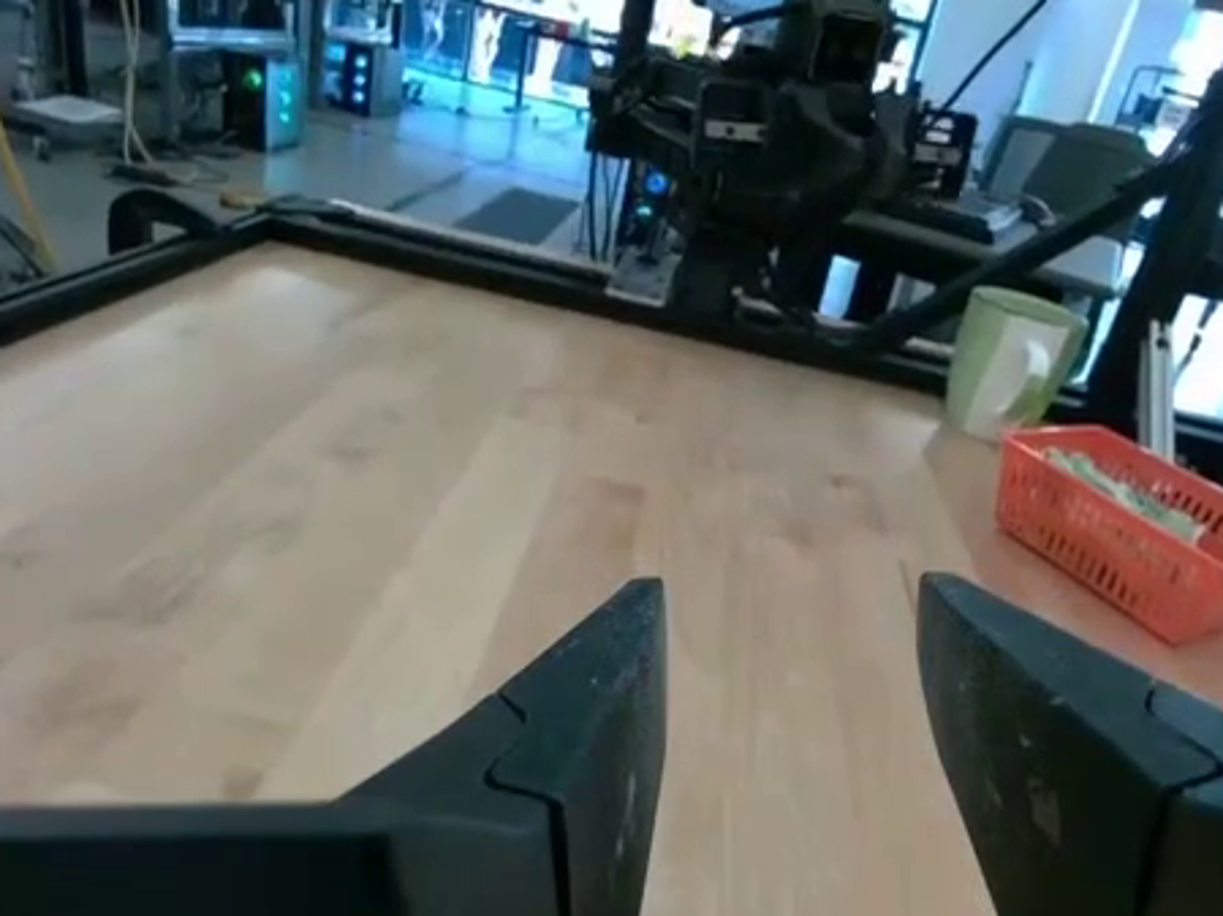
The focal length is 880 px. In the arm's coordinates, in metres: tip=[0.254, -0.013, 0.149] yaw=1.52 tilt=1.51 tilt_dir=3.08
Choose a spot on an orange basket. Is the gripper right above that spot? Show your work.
Orange basket: at (1191, 588)
Where the gripper would land: below the image
Gap right in the image ≈ 0.269 m
Gap up in the image ≈ 0.282 m
Image right, in the arm's axes = (cos(yaw), sin(yaw)) = (cos(1.52), sin(1.52)) = (0.051, 0.999)
Image up, in the arm's axes = (-sin(yaw), cos(yaw)) = (-0.999, 0.051)
Move = gap right × image right + gap up × image up = 0.269 × (0.051, 0.999) + 0.282 × (-0.999, 0.051) = (-0.268, 0.283) m
New position = tip + move = (0.254, -0.013) + (-0.268, 0.283) = (-0.014, 0.270) m
Length of the move = √((-0.268)² + 0.283²) = 0.390 m
Lined up (within 0.02 m)? 0.390 ≥ 0.02, so no
